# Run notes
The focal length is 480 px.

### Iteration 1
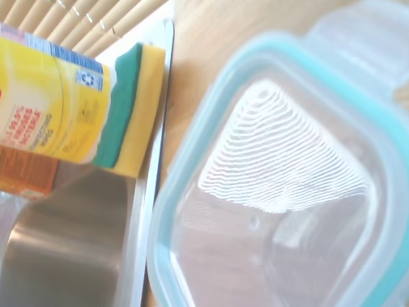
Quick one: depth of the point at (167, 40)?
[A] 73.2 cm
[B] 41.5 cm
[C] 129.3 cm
[B] 41.5 cm
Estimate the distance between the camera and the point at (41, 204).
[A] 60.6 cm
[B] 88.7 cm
[A] 60.6 cm
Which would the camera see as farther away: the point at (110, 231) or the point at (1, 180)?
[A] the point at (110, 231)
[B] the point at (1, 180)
[A] the point at (110, 231)

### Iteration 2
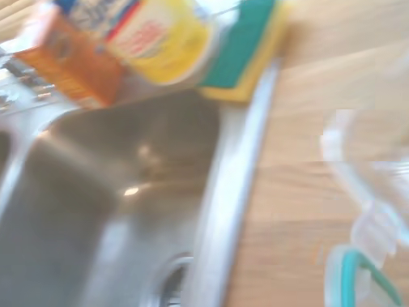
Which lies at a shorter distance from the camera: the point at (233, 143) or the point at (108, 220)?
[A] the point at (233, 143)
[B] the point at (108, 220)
[A] the point at (233, 143)
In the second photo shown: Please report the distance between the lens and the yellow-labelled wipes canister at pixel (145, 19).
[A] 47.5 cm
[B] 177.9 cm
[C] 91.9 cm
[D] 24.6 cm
[A] 47.5 cm
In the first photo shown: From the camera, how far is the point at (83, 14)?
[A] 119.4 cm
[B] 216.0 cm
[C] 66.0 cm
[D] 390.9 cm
[C] 66.0 cm
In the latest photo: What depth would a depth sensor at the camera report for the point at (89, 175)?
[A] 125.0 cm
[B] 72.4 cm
[B] 72.4 cm
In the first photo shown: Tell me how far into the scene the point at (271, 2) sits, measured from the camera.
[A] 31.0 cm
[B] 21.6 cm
[A] 31.0 cm
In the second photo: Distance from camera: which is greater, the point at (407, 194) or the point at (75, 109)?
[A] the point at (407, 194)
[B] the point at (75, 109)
[B] the point at (75, 109)
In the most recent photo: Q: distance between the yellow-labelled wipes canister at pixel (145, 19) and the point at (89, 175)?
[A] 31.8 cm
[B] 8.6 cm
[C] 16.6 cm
[A] 31.8 cm
